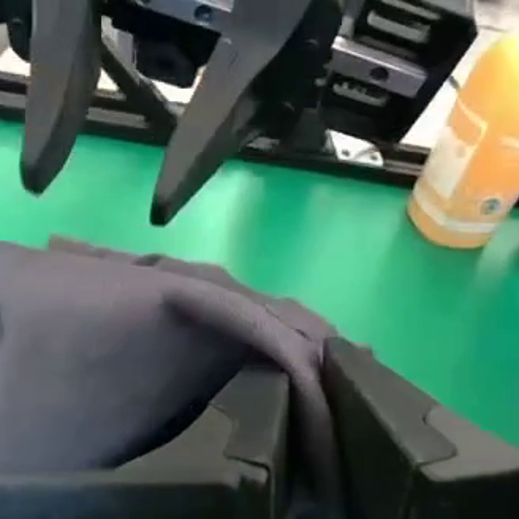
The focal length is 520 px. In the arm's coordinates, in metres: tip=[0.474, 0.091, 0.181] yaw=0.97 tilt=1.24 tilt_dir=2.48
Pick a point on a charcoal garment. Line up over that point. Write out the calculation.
Charcoal garment: at (299, 336)
Where the gripper would land: (299, 372)
Error right in the image ~ -0.003 m
Error up in the image ~ -0.002 m
Image right, in the arm's axes = (cos(yaw), sin(yaw)) = (cos(0.97), sin(0.97)) = (0.565, 0.825)
Image up, in the arm's axes = (-sin(yaw), cos(yaw)) = (-0.825, 0.565)
Move = error right * image right + error up * image up = -0.003 * (0.565, 0.825) + (-0.002) * (-0.825, 0.565) = (0.000, -0.004) m
Target = tip + move = (0.474, 0.091) + (0.000, -0.004) = (0.474, 0.087) m
Length of the move = sqrt(0.000**2 + (-0.004)**2) = 0.004 m
Lined up before the move (within 0.02 m)? 0.004 < 0.02, so yes
